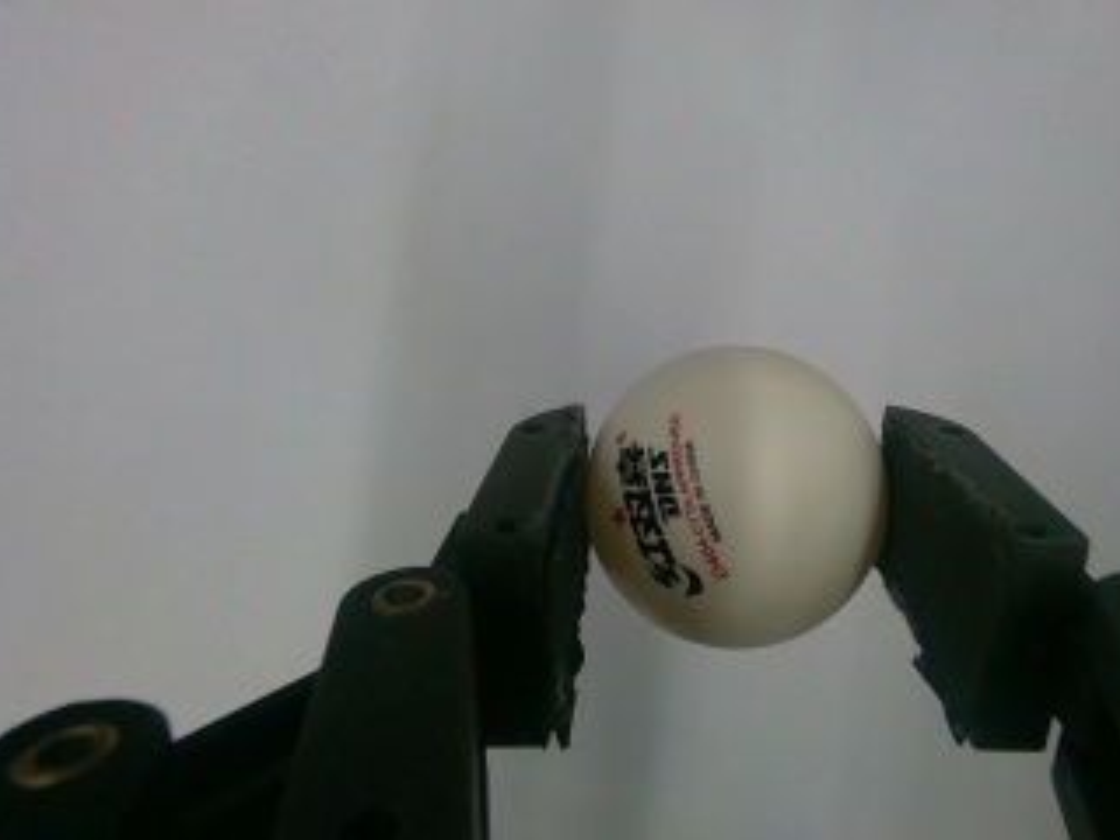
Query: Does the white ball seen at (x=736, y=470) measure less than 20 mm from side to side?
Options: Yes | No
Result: No
